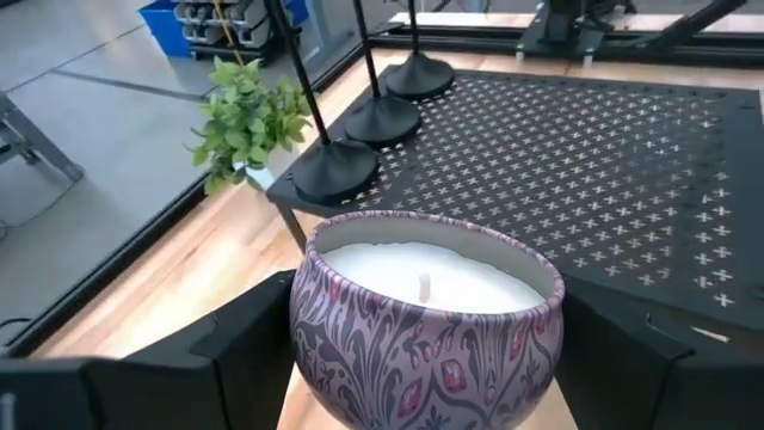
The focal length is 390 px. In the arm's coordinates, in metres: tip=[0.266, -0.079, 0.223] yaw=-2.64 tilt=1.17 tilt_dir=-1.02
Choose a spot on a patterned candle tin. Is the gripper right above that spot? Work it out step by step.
Patterned candle tin: at (427, 317)
Where the gripper would land: (420, 285)
Offset right in the image ≈ 0.001 m
Offset up in the image ≈ -0.029 m
Image right, in the arm's axes = (cos(yaw), sin(yaw)) = (cos(-2.64), sin(-2.64)) = (-0.877, -0.481)
Image up, in the arm's axes = (-sin(yaw), cos(yaw)) = (0.481, -0.877)
Move = offset right · image right + offset up · image up = 0.001 · (-0.877, -0.481) + (-0.029) · (0.481, -0.877) = (-0.015, 0.025) m
Goal = tip + move = (0.266, -0.079) + (-0.015, 0.025) = (0.251, -0.054) m
Distance to move = √((-0.015)² + 0.025²) = 0.029 m
Lined up (within 0.02 m)? 0.029 ≥ 0.02, so no
